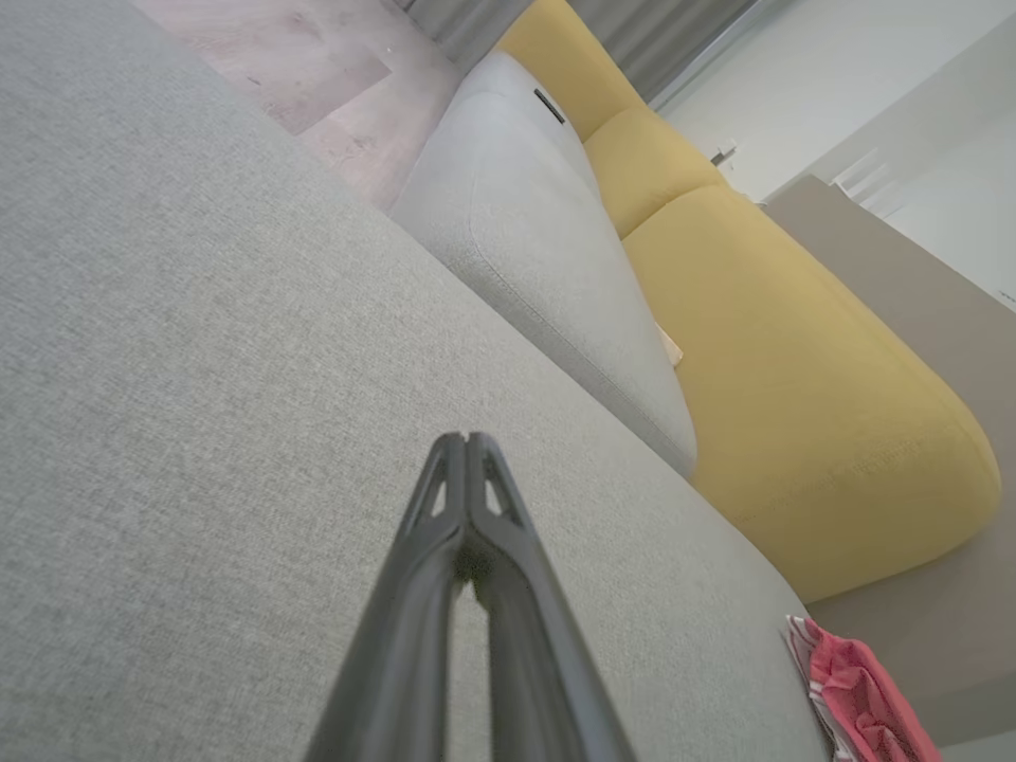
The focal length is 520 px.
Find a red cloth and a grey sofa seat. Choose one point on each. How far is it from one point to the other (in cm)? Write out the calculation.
Red cloth: pixel (869, 707), depth ≈ 41.1 cm
Grey sofa seat: pixel (140, 356), depth ≈ 17.3 cm
Difference across the image ≈ 51.9 cm
Depth difference = 41.1 - 17.3 = 23.8 cm
Straight-line distance = sqrt(difference across the image^2 + depth difference^2) = sqrt(51.9^2 + 23.8^2) = 57.1 cm
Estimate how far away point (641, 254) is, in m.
1.492
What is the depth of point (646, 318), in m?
1.010
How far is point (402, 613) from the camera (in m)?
0.064
